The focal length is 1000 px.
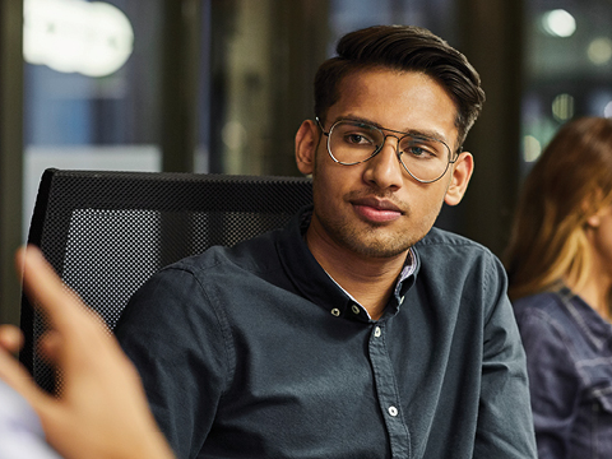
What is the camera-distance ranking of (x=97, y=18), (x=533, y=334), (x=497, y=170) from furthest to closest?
(x=497, y=170), (x=97, y=18), (x=533, y=334)

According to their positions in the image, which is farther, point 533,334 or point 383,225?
point 533,334

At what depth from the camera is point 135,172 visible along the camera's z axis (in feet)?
4.72

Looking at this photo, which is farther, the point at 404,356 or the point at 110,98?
the point at 110,98

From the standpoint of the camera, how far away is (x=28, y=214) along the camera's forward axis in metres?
2.85

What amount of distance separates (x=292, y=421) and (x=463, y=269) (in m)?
0.39

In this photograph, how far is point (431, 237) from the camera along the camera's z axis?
153 centimetres

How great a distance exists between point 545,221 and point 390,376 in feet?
2.18

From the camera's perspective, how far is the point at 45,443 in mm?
649

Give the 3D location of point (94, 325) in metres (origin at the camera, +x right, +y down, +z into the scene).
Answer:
(-0.14, 0.06, 0.68)

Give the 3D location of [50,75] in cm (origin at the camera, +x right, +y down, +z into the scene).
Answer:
(-82, -50, 332)

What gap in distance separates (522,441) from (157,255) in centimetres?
59

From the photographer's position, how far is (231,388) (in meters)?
1.24

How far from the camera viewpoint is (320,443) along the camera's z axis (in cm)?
126

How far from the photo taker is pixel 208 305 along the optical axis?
1240mm

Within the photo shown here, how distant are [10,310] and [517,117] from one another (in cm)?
253

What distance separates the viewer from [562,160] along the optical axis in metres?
1.86

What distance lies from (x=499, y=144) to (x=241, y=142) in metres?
1.19

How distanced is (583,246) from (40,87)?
2015mm

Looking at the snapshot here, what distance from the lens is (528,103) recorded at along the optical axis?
180 inches

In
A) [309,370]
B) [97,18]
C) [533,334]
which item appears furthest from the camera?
[97,18]

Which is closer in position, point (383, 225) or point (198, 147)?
point (383, 225)

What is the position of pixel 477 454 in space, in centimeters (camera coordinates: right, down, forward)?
(25, 32, 141)
